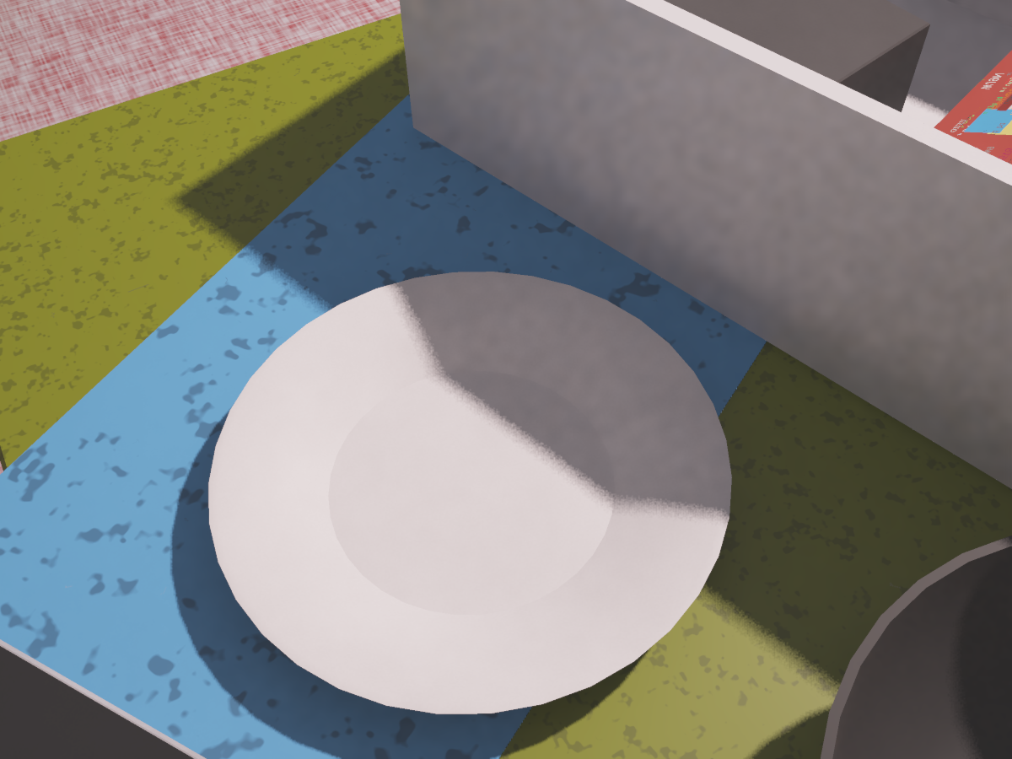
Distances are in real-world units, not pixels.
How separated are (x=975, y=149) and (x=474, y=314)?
191 millimetres

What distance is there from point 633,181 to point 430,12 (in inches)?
4.49

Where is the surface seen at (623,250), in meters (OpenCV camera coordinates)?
(0.050, -0.055, 0.474)

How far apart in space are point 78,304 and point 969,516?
1.183 ft

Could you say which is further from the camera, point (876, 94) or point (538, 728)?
point (876, 94)

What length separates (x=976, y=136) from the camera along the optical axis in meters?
0.406

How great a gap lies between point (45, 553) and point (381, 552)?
120 millimetres

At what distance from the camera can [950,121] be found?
0.422 m

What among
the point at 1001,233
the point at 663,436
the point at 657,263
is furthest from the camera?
the point at 657,263

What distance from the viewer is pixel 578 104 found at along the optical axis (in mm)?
436

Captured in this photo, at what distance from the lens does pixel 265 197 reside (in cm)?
50.3

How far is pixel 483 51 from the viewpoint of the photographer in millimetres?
456

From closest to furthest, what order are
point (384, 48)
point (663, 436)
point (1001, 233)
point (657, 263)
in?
point (1001, 233) < point (663, 436) < point (657, 263) < point (384, 48)

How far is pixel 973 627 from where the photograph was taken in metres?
0.339

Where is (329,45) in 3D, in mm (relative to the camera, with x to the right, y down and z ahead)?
(-91, -172, 572)

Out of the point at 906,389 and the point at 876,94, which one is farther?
the point at 876,94

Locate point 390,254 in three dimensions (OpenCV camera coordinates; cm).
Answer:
(-5.0, -5.4, 47.8)

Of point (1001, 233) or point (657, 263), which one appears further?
point (657, 263)

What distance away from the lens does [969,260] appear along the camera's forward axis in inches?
13.81

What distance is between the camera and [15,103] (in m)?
1.682

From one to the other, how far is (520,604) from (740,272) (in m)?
0.156

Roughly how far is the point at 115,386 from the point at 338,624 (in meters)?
0.147

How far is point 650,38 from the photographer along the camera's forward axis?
1.270 feet
